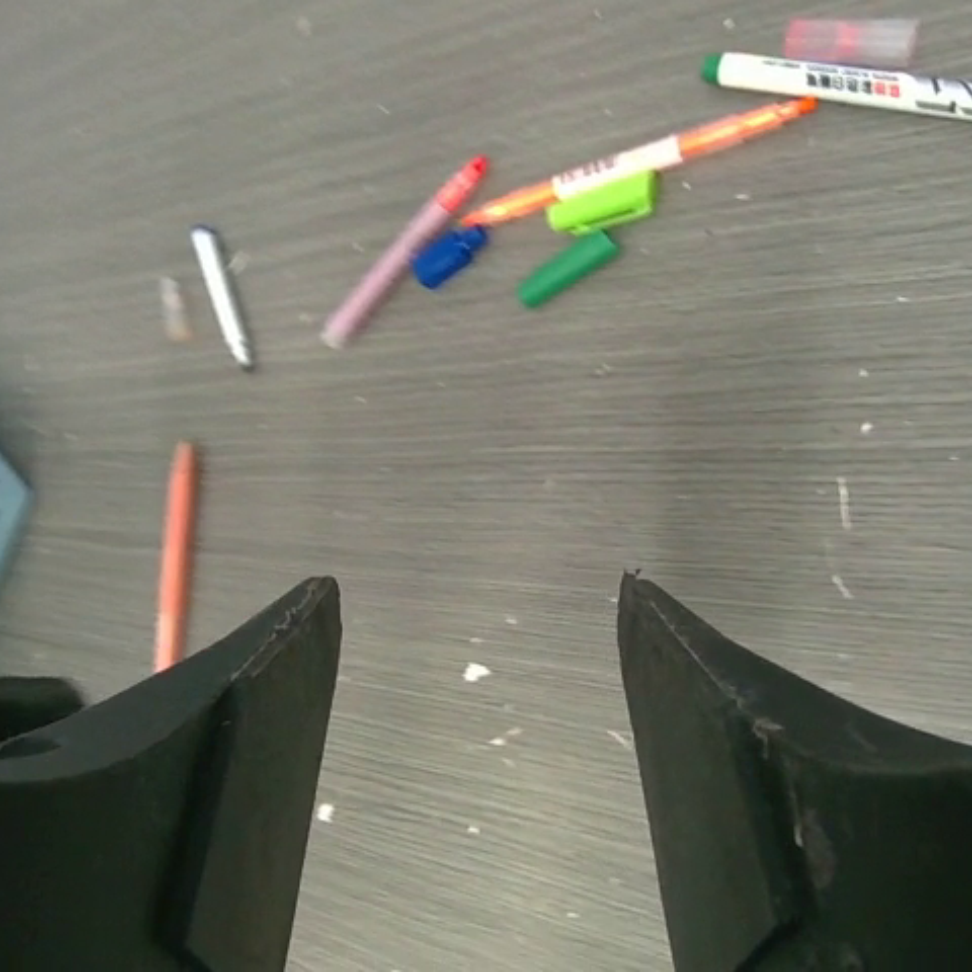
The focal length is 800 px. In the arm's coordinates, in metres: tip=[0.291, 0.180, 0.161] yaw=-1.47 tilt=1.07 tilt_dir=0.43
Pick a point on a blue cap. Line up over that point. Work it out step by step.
Blue cap: pixel (456, 248)
Where the gripper would land: (696, 584)
Error right in the picture ≈ -0.089 m
Error up in the picture ≈ 0.135 m
Picture right, in the arm's axes = (cos(yaw), sin(yaw)) = (cos(-1.47), sin(-1.47)) = (0.101, -0.995)
Picture up, in the arm's axes = (-sin(yaw), cos(yaw)) = (0.995, 0.101)
Move = error right · picture right + error up · picture up = -0.089 · (0.101, -0.995) + 0.135 · (0.995, 0.101) = (0.125, 0.102) m
Target = tip + move = (0.291, 0.180) + (0.125, 0.102) = (0.416, 0.282) m
Length of the move = √(0.125² + 0.102²) = 0.161 m
Lined up to begin with (within 0.02 m)? 0.161 ≥ 0.02, so no
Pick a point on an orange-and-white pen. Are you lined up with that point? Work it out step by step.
Orange-and-white pen: pixel (725, 132)
Where the gripper would land: (696, 584)
Error right in the picture ≈ 0.020 m
Error up in the picture ≈ 0.154 m
Picture right, in the arm's axes = (cos(yaw), sin(yaw)) = (cos(-1.47), sin(-1.47)) = (0.101, -0.995)
Picture up, in the arm's axes = (-sin(yaw), cos(yaw)) = (0.995, 0.101)
Move = error right · picture right + error up · picture up = 0.020 · (0.101, -0.995) + 0.154 · (0.995, 0.101) = (0.155, -0.004) m
Target = tip + move = (0.291, 0.180) + (0.155, -0.004) = (0.446, 0.176) m
Length of the move = √(0.155² + (-0.004)²) = 0.155 m
Lined up (within 0.02 m)? 0.155 ≥ 0.02, so no
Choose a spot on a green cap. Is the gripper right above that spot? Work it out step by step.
Green cap: pixel (590, 252)
Where the gripper would land: (696, 584)
Error right in the picture ≈ -0.031 m
Error up in the picture ≈ 0.122 m
Picture right, in the arm's axes = (cos(yaw), sin(yaw)) = (cos(-1.47), sin(-1.47)) = (0.101, -0.995)
Picture up, in the arm's axes = (-sin(yaw), cos(yaw)) = (0.995, 0.101)
Move = error right · picture right + error up · picture up = -0.031 · (0.101, -0.995) + 0.122 · (0.995, 0.101) = (0.118, 0.043) m
Target = tip + move = (0.291, 0.180) + (0.118, 0.043) = (0.409, 0.223) m
Length of the move = √(0.118² + 0.043²) = 0.126 m
Lined up (within 0.02 m)? 0.126 ≥ 0.02, so no
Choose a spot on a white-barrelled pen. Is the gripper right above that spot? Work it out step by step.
White-barrelled pen: pixel (207, 248)
Where the gripper would land: (696, 584)
Error right in the picture ≈ -0.243 m
Error up in the picture ≈ 0.170 m
Picture right, in the arm's axes = (cos(yaw), sin(yaw)) = (cos(-1.47), sin(-1.47)) = (0.101, -0.995)
Picture up, in the arm's axes = (-sin(yaw), cos(yaw)) = (0.995, 0.101)
Move = error right · picture right + error up · picture up = -0.243 · (0.101, -0.995) + 0.170 · (0.995, 0.101) = (0.145, 0.259) m
Target = tip + move = (0.291, 0.180) + (0.145, 0.259) = (0.436, 0.439) m
Length of the move = √(0.145² + 0.259²) = 0.297 m
Lined up (within 0.02 m)? 0.297 ≥ 0.02, so no
